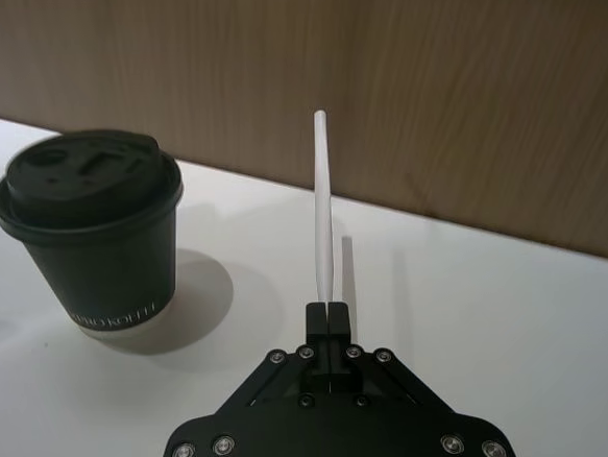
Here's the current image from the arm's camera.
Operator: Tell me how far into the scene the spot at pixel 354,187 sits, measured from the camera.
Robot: 387 mm
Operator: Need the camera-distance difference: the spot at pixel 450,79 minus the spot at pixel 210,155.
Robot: -105 mm
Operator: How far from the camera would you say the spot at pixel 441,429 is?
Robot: 106 mm
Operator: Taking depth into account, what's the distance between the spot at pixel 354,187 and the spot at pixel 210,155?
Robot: 148 mm
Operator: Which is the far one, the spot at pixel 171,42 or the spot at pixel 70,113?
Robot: the spot at pixel 70,113
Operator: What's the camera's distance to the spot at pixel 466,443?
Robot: 102 mm
